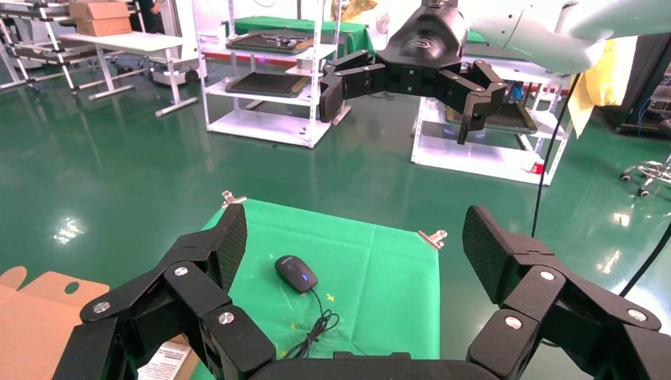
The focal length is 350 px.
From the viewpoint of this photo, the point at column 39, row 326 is 23.7 in away.
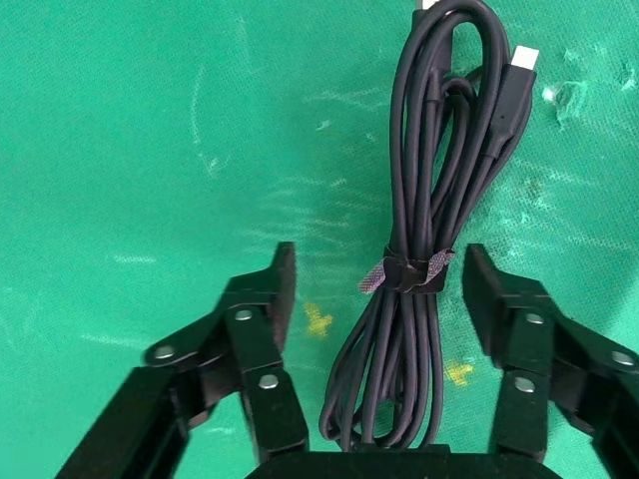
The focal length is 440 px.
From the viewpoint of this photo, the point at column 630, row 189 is 6.3 in away.
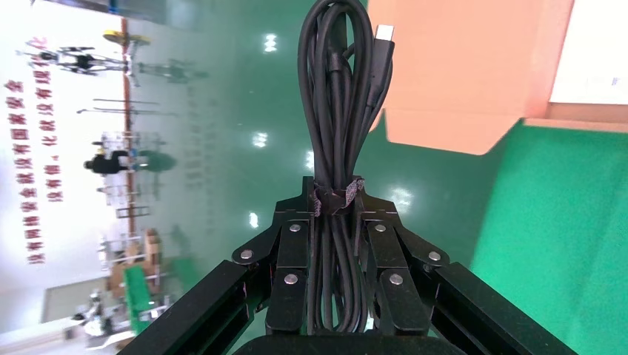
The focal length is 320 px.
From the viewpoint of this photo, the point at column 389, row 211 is 5.4 in away.
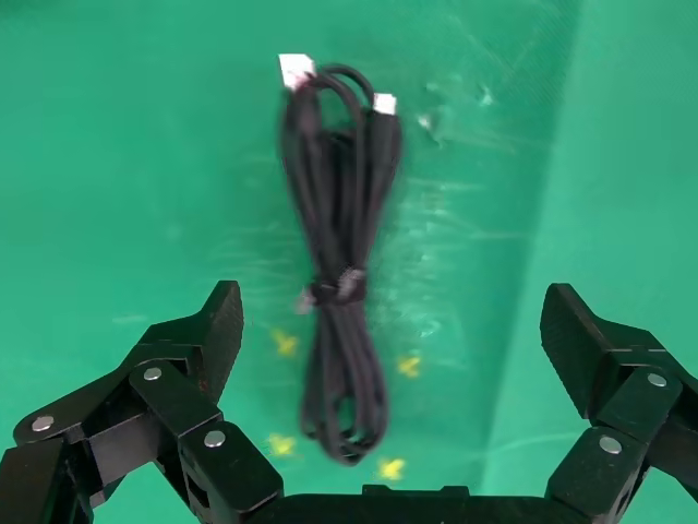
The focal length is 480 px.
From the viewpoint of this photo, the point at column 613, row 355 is 4.4 in away.
